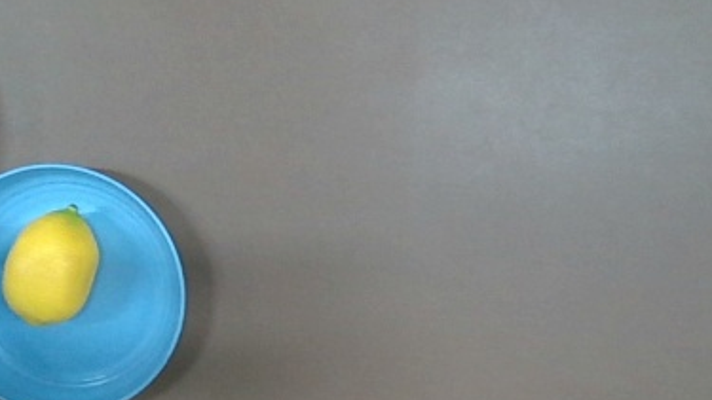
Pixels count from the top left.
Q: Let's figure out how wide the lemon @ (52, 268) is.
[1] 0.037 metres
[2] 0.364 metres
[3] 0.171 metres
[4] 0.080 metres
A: [4] 0.080 metres
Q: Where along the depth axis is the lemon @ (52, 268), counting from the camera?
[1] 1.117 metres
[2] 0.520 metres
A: [2] 0.520 metres
